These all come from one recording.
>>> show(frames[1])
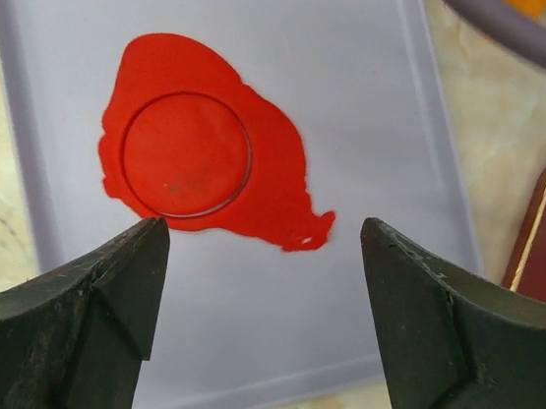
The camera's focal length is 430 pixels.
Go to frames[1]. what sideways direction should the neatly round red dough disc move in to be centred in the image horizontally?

right

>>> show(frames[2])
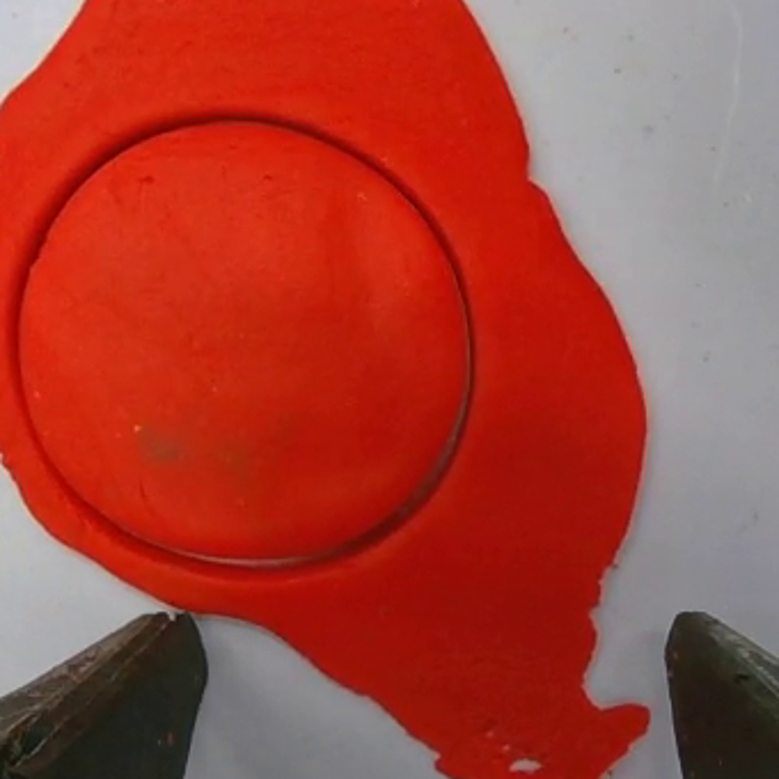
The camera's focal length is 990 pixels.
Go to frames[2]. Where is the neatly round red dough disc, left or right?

left

